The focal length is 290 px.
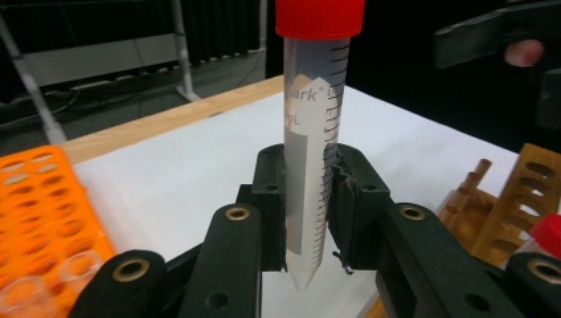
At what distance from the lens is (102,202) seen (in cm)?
29.9

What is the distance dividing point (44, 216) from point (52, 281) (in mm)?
64

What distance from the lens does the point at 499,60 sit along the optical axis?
0.71 metres

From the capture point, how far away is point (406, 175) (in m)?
0.37

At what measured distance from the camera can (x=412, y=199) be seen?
0.33 meters

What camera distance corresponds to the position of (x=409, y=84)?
0.93 m

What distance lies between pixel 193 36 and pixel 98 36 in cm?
68.9

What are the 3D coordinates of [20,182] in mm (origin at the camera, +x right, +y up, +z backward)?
(-229, -20, -251)

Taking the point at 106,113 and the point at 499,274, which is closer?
the point at 499,274

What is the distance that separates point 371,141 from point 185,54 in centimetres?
153.3

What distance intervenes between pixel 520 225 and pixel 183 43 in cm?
174.3

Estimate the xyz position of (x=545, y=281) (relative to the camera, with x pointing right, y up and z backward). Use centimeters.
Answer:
(5.0, -2.3, -5.3)

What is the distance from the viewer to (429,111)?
903mm

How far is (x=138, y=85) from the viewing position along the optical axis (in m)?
1.95

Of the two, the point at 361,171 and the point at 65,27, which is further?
the point at 65,27

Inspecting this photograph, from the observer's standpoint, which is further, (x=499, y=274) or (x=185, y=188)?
(x=185, y=188)

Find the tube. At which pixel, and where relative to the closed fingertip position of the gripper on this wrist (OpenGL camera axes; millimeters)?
(311,133), offset (-2, 14, 41)

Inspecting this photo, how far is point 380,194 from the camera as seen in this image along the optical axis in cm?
7.3
